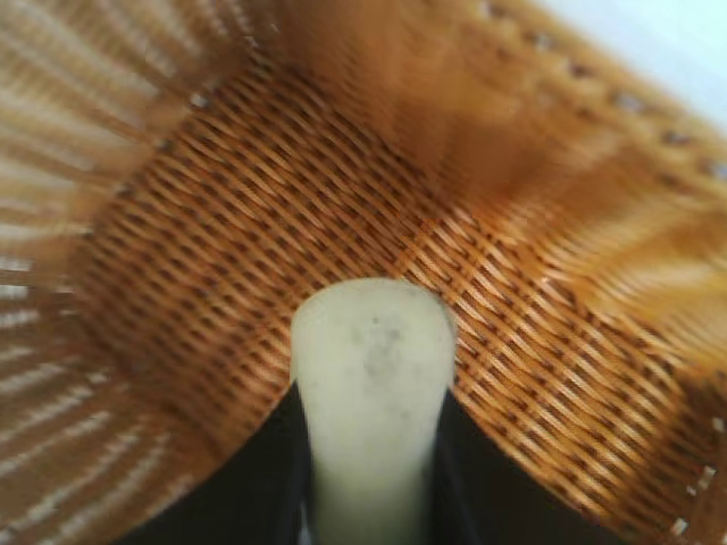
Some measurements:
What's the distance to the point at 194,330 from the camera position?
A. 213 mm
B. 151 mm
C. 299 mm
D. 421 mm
A
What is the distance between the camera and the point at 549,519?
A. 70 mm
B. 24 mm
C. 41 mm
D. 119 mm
A
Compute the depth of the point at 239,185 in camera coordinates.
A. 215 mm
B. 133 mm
A
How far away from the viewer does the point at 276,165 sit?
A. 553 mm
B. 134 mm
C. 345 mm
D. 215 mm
D
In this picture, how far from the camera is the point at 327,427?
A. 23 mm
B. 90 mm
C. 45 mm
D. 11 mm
B
